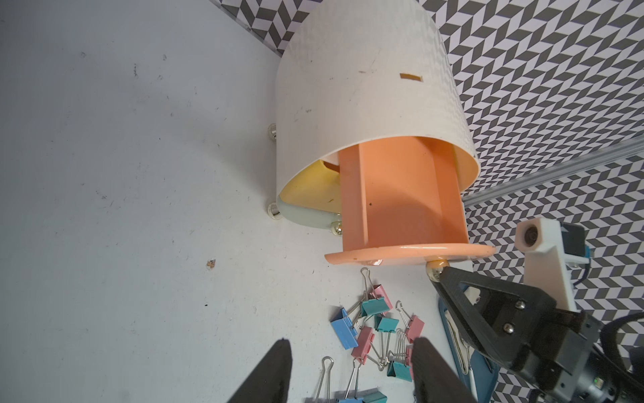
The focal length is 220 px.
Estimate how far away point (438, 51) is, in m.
0.243
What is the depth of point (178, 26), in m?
0.322
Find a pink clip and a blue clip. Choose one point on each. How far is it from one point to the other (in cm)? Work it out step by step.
Pink clip: pixel (365, 339), depth ~ 38.8 cm
Blue clip: pixel (343, 326), depth ~ 35.8 cm
Gap in the image plane ~ 5.2 cm
Depth gap = 38.8 - 35.8 = 3.0 cm
Distance = sqrt(gap in the image plane**2 + depth gap**2) = sqrt(5.2**2 + 3.0**2) = 6.0 cm
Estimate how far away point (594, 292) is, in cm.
60.9
